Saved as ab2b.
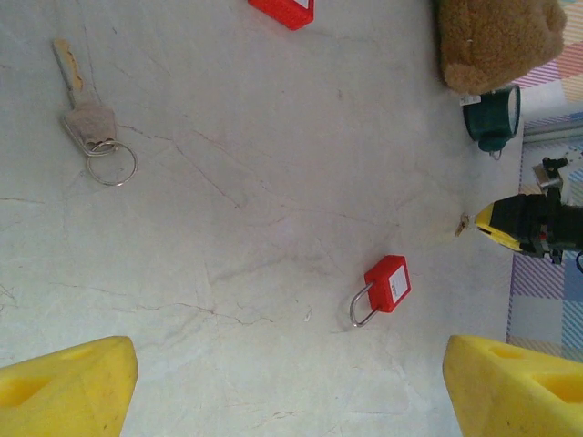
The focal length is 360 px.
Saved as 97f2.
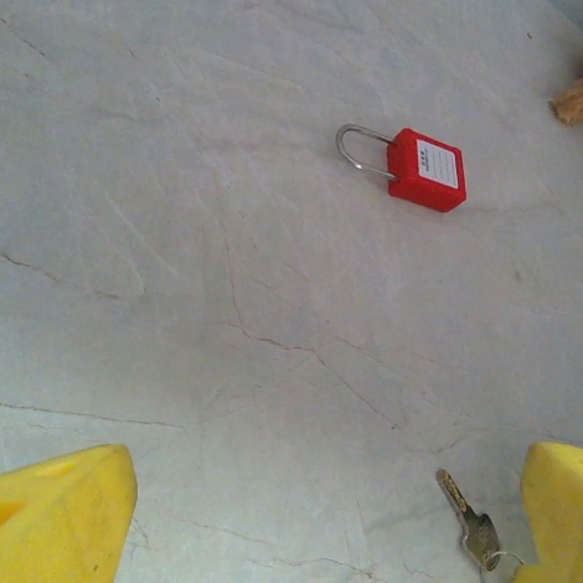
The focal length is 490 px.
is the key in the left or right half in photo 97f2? right
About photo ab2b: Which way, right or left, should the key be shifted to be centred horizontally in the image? right
